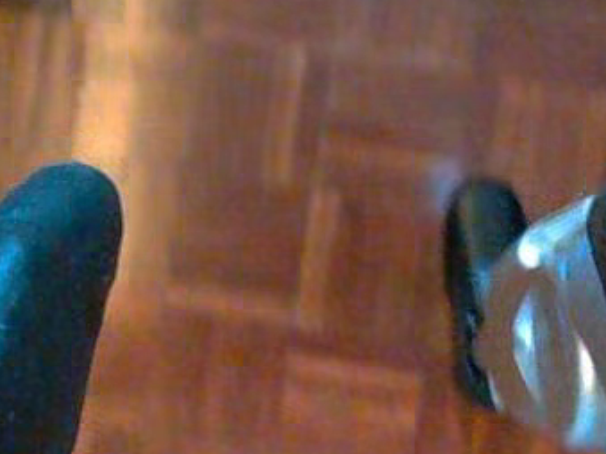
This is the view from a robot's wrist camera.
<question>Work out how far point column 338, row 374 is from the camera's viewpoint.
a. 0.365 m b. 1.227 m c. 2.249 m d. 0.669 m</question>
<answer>d.</answer>
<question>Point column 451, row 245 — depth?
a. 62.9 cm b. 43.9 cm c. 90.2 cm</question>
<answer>a.</answer>
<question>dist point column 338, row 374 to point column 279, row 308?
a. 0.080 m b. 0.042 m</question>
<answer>a.</answer>
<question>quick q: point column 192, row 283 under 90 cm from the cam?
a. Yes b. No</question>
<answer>a.</answer>
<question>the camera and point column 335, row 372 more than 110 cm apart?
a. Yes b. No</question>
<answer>b.</answer>
